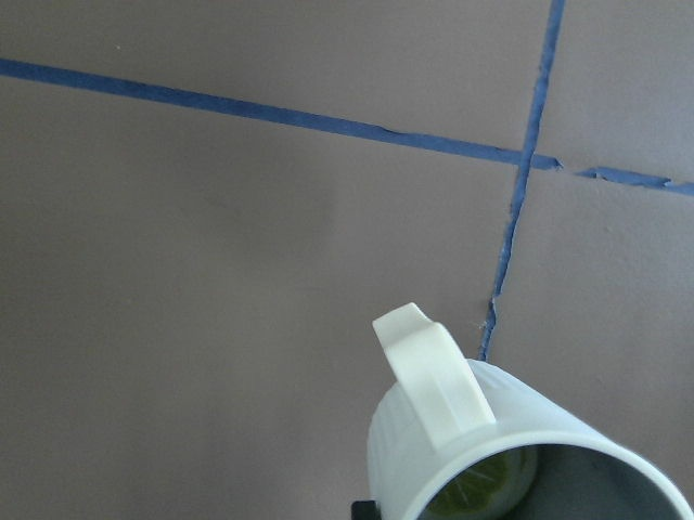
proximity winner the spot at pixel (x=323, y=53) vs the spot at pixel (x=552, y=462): the spot at pixel (x=552, y=462)
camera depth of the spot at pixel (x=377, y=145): 34 cm
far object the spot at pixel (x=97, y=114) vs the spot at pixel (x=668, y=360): the spot at pixel (x=668, y=360)
